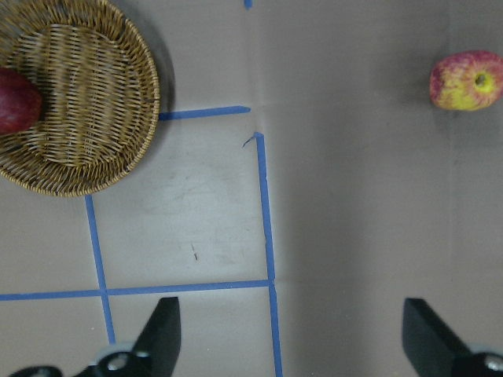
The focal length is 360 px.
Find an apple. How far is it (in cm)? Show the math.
Location: (465, 78)
Edge pixels: (466, 51), (466, 110)
Span in pixels = 110 - 51 = 59 px
Real span ≈ 6.1 cm
Distance = focal length * real span / span in pixels = 360 * 6.1 / 59 = 37.2 cm
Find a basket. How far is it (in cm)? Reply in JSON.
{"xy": [86, 56], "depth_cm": 44.7}
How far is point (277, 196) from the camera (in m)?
0.472
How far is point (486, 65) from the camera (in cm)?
37.6
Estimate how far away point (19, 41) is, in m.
0.446
